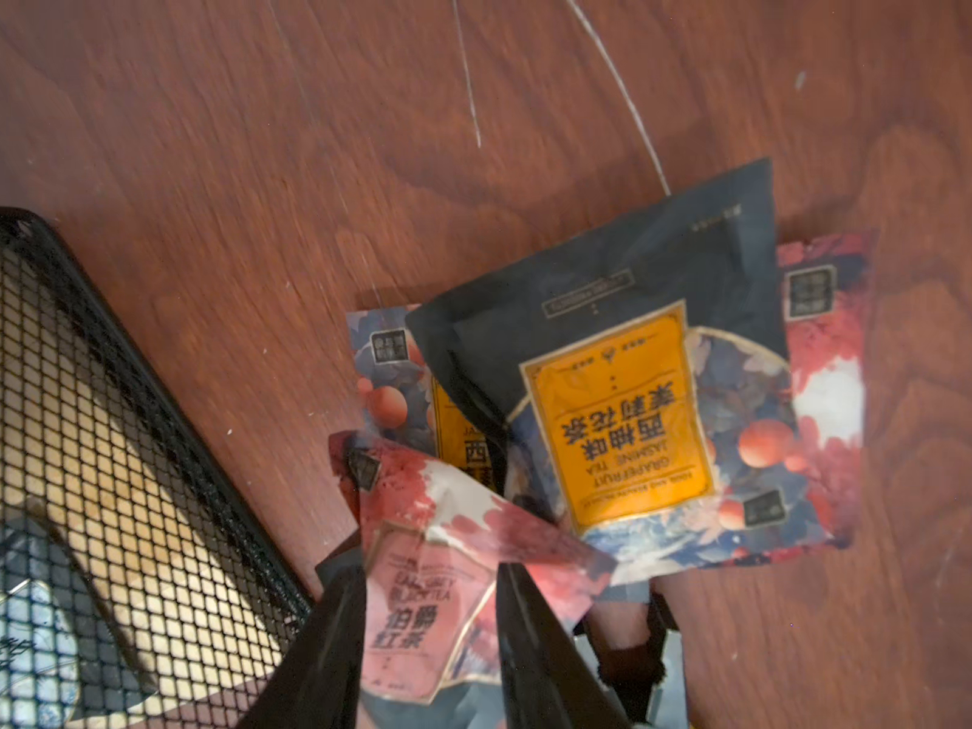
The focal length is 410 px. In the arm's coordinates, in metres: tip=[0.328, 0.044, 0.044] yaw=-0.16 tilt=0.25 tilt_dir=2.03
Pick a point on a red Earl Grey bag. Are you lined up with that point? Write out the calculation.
Red Earl Grey bag: pixel (420, 605)
Spot straight below the gripper: (441, 593)
Error right in the image: about -0.005 m
Error up in the image: about -0.003 m
Image right, in the arm's axes = (cos(yaw), sin(yaw)) = (cos(-0.16), sin(-0.16)) = (0.987, -0.159)
Image up, in the arm's axes = (-sin(yaw), cos(yaw)) = (0.159, 0.987)
Move = error right * image right + error up * image up = -0.005 * (0.987, -0.159) + (-0.003) * (0.159, 0.987) = (-0.005, -0.002) m
Target = tip + move = (0.328, 0.044) + (-0.005, -0.002) = (0.323, 0.042) m
Length of the move = sqrt((-0.005)^2 + (-0.002)^2) = 0.005 m
Lined up (within 0.02 m)? 0.005 < 0.02, so yes
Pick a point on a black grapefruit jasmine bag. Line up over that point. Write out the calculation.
Black grapefruit jasmine bag: pixel (621, 410)
Spot straight below the gripper: (441, 593)
Error right in the image: about 0.040 m
Error up in the image: about 0.039 m
Image right, in the arm's axes = (cos(yaw), sin(yaw)) = (cos(-0.16), sin(-0.16)) = (0.987, -0.159)
Image up, in the arm's axes = (-sin(yaw), cos(yaw)) = (0.159, 0.987)
Move = error right * image right + error up * image up = 0.040 * (0.987, -0.159) + 0.039 * (0.159, 0.987) = (0.046, 0.032) m
Target = tip + move = (0.328, 0.044) + (0.046, 0.032) = (0.374, 0.076) m
Length of the move = sqrt(0.046^2 + 0.032^2) = 0.056 m
Already lined up (within 0.02 m)? 0.056 >= 0.02, so no
